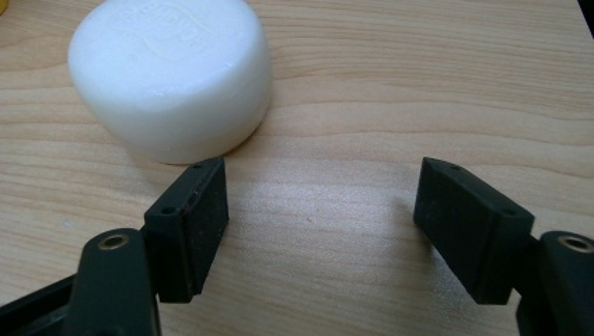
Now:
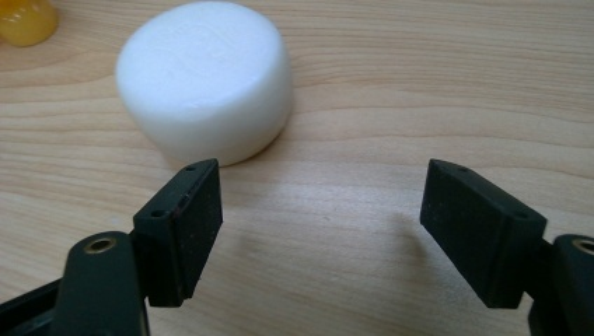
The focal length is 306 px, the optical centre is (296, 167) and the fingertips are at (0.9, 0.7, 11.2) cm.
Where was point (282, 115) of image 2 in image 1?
[260, 108]
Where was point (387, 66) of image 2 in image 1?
[371, 59]
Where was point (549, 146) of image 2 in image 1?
[536, 143]
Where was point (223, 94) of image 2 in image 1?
[193, 81]
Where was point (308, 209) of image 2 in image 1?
[289, 210]
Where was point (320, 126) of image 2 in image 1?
[301, 121]
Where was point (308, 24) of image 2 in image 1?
[289, 13]
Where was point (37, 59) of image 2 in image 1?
out of view
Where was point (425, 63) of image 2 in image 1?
[409, 57]
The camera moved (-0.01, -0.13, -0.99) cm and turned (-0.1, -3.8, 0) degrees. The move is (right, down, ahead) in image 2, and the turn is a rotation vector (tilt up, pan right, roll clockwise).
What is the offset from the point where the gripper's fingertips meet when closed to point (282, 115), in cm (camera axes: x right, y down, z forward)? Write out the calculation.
In image 1: (260, 108)
Lens distortion: small
Without the rotation = (260, 108) rotated by (0.1, 3.8, 0) degrees = (280, 108)
Parallax in y = 108 − 115 = -7 px, too small to triangulate
Estimated depth ≈ 12.0 cm
Right of the camera = (x − centre x) × depth / focal length = (282 − 296) × 12.0 / 306 = -0.5 cm
Down from the camera = (y − centre y) × depth / focal length = (115 − 167) × 12.0 / 306 = -2.0 cm
From the fingertips = (right, down, depth) − fingertips = (-0.5, -2.0, 12.0) − (0.9, 0.7, 11.2) = (-1.4, -2.7, 0.8) cm
Between the fingers? no
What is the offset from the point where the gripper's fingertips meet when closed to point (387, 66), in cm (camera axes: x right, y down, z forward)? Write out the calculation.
In image 1: (371, 59)
Lens distortion: small
Without the rotation = (371, 59) rotated by (0.1, 3.8, 0) degrees = (393, 56)
Parallax in y = 56 − 66 = -10 px
Pixels from centre = 56 − 167 = -111 px
Depth = (focal length × move down − pixels from centre × move ahead) / parallax = (306 × (-0.13) − (-111) × (-0.99)) / (-10) = (-39.78 − 109.89) / (-10) = -149.67 / (-10) = 15.0 cm
Right of the camera = (x − centre x) × depth / focal length = (387 − 296) × 15.0 / 306 = 4.5 cm
Down from the camera = (y − centre y) × depth / focal length = (66 − 167) × 15.0 / 306 = -5.0 cm
From the fingertips = (right, down, depth) − fingertips = (4.5, -5.0, 15.0) − (0.9, 0.7, 11.2) = (3.6, -5.7, 3.8) cm
Between the fingers? no
